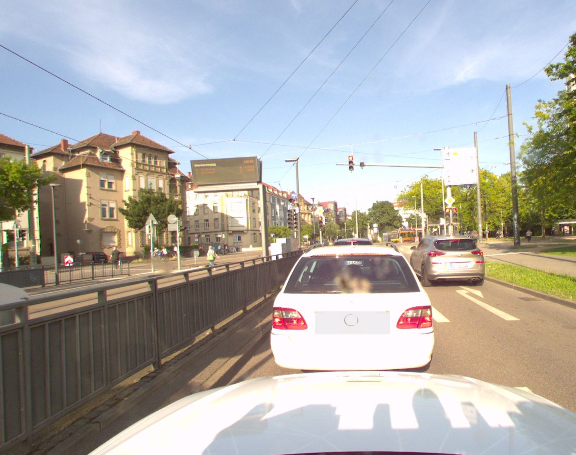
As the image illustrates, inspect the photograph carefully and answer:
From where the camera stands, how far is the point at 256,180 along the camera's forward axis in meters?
9.00

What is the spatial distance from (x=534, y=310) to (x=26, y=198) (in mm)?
38806

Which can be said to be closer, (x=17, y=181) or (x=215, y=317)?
(x=215, y=317)

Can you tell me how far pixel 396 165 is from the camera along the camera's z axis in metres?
18.6

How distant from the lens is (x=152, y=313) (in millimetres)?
3999

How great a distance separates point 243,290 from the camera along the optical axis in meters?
6.73

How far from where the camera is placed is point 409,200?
67568 millimetres

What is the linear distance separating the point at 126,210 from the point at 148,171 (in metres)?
10.9

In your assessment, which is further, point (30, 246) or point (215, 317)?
point (30, 246)

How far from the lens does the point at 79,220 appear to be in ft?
165

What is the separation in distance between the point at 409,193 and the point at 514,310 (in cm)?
6304

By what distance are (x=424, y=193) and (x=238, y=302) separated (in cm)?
6426

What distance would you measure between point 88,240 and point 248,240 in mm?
34350

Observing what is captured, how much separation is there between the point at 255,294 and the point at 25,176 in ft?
108

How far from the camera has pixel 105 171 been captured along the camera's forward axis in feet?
170

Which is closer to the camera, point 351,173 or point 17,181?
point 351,173

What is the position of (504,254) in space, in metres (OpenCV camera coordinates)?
(13.90, 1.68, 20.12)

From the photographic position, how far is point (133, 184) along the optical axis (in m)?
52.4

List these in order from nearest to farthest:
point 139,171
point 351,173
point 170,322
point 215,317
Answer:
point 170,322 < point 215,317 < point 351,173 < point 139,171

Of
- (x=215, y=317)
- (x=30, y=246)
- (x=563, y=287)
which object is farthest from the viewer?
(x=30, y=246)

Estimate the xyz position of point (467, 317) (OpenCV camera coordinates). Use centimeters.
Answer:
(341, 168, 605)

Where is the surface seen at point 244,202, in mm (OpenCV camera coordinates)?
(-8597, -5189, 78765)

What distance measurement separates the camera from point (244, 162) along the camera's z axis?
8.98 m
